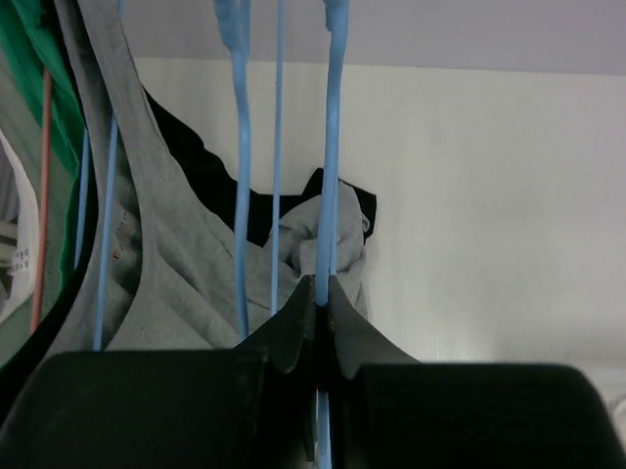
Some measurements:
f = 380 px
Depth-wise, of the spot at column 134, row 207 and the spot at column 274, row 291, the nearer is the spot at column 134, row 207.
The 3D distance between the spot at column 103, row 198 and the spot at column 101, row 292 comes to 57 mm.
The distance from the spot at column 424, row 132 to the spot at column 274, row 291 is 337 mm.
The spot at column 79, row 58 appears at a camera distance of 215 mm.
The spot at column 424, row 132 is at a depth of 568 mm.
